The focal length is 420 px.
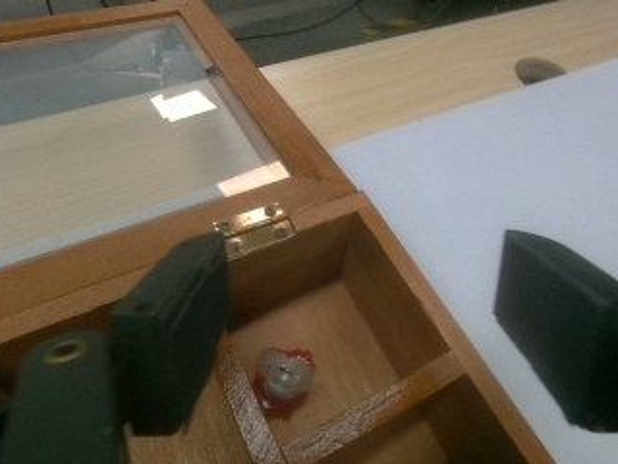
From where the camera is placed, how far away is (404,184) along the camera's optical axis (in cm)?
22.1

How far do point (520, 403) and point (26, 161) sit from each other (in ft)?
0.840

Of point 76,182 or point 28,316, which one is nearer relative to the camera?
point 28,316

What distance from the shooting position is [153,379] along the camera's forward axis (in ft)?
0.221

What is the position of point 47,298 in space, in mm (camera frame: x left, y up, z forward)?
(75, -19, 122)

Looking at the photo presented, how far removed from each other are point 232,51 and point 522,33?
0.273 meters

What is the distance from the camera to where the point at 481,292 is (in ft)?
0.628

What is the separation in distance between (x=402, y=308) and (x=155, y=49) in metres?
0.191

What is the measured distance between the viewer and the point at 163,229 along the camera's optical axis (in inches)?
5.57

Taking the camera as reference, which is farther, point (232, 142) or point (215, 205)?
point (232, 142)

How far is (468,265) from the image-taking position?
198 millimetres

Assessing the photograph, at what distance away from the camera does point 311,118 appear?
273mm

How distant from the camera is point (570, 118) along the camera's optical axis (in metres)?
0.264

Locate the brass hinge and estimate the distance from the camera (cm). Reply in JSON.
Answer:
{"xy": [255, 231], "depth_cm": 14.2}

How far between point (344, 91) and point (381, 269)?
180 mm

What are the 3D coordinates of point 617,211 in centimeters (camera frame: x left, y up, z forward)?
(-17.2, 1.1, 22.7)

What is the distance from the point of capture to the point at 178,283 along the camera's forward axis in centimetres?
7.6

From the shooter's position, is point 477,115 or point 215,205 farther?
point 477,115
